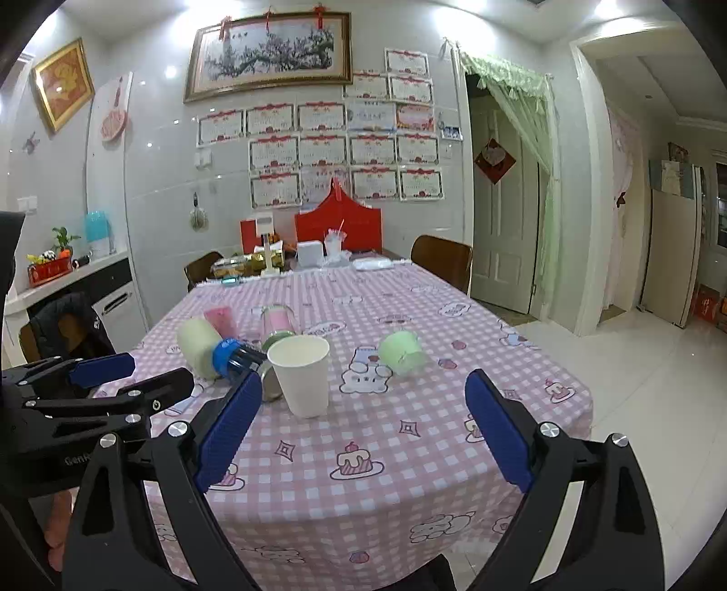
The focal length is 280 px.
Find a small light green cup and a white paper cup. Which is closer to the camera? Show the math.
Small light green cup: pixel (400, 349), depth ≈ 38.1 cm
White paper cup: pixel (299, 358), depth ≈ 31.4 cm
Depths: 31.4 < 38.1
Answer: white paper cup
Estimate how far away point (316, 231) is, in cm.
128.7
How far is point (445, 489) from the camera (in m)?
0.22
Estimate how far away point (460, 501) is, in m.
0.23
